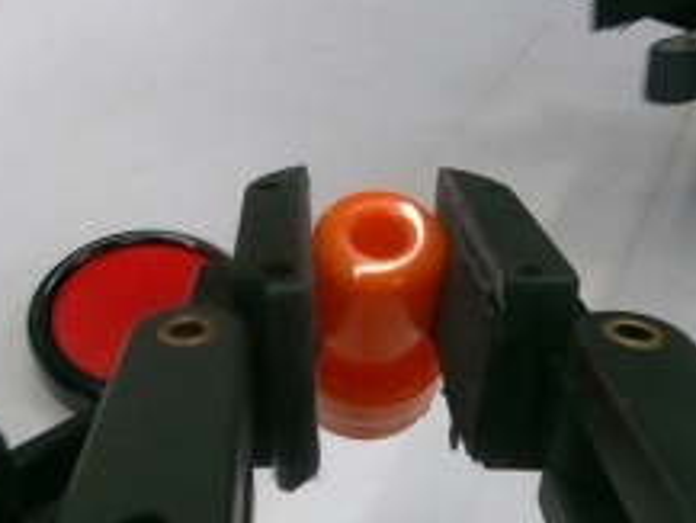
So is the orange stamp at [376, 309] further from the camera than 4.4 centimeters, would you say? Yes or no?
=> Yes
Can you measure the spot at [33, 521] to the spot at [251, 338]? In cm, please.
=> 3
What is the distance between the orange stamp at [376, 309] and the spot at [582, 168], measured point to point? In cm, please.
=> 25
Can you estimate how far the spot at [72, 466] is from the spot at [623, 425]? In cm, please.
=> 6
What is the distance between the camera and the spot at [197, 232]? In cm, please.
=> 25
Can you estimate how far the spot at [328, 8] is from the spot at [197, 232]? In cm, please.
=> 20
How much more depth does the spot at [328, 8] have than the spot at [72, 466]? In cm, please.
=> 32
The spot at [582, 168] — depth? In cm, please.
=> 32
